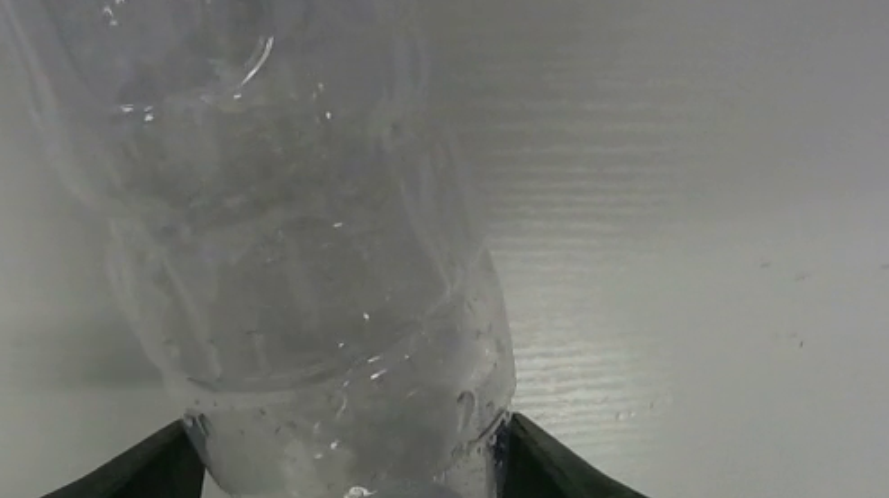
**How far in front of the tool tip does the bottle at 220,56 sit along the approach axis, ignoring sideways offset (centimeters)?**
For the fingertips to be even with the bottle at 220,56, the arm must advance 5 centimeters.

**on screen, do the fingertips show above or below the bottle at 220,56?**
The fingertips appear below the bottle at 220,56 in the photo.

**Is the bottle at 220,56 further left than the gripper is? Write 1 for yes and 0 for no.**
1

